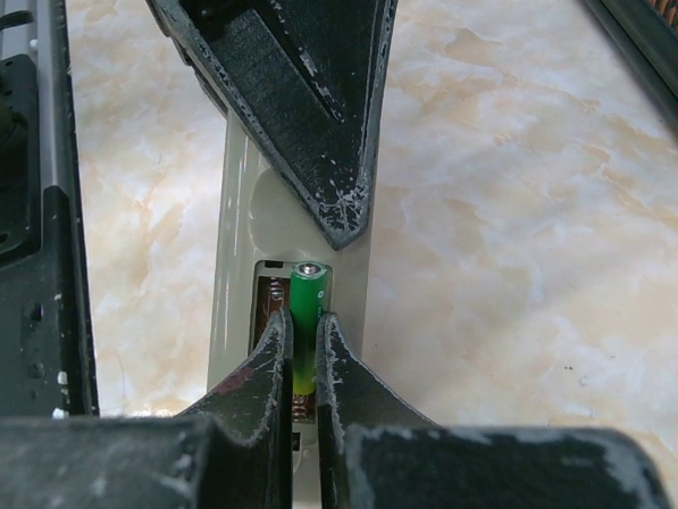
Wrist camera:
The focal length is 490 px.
Depth reading at the green battery at pixel [308, 292] (cm)? -> The green battery at pixel [308, 292] sits 13.4 centimetres from the camera.
Depth reading at pixel [542, 85] (cm)? -> Pixel [542, 85] sits 26.6 centimetres from the camera.
Depth reading at pixel [59, 300] (cm)? -> Pixel [59, 300] sits 23.1 centimetres from the camera.
Depth reading at pixel [503, 97] (cm)? -> Pixel [503, 97] sits 26.5 centimetres from the camera.
Depth reading at pixel [426, 23] (cm)? -> Pixel [426, 23] sits 31.5 centimetres from the camera.
Depth reading at pixel [35, 109] (cm)? -> Pixel [35, 109] sits 31.9 centimetres from the camera.
